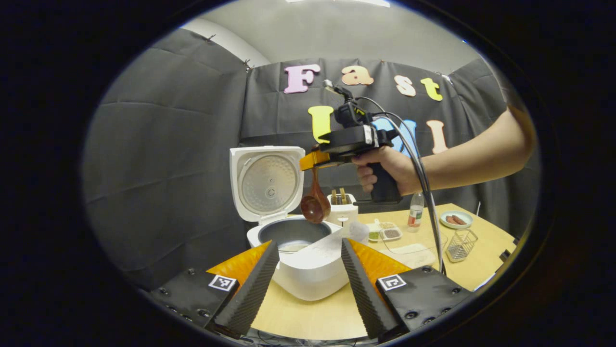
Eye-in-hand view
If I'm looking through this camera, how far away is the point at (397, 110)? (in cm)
81.3 cm
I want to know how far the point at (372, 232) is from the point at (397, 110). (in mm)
868 mm
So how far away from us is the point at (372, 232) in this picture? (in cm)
61.8 cm
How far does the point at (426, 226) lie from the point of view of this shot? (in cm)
56.3 cm
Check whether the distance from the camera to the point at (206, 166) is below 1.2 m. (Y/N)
Y
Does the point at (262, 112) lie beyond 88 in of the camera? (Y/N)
N
